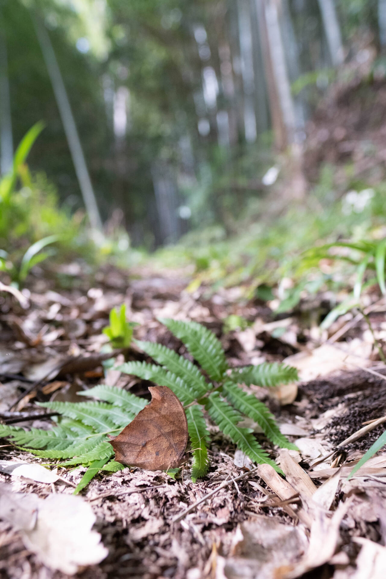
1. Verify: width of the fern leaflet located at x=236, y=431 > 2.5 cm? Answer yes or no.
no
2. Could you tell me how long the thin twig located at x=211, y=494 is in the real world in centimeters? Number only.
4.1
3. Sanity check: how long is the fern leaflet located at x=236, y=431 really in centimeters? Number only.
5.4
